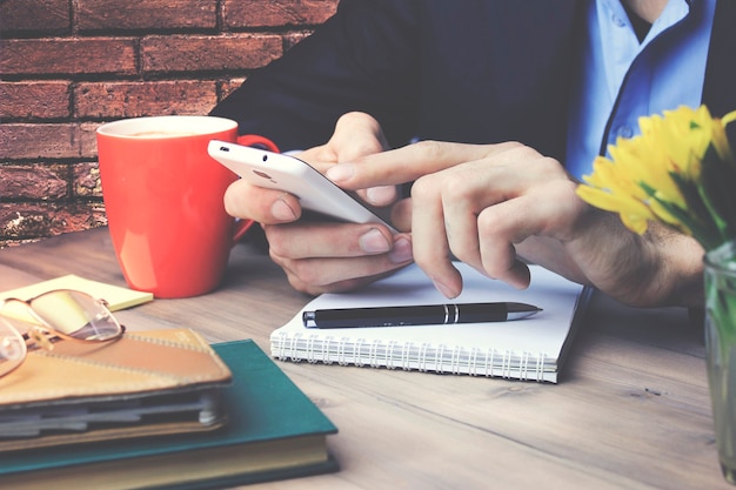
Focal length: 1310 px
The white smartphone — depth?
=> 30.3 inches.
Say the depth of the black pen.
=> 29.5 inches.
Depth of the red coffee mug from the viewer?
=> 32.5 inches.
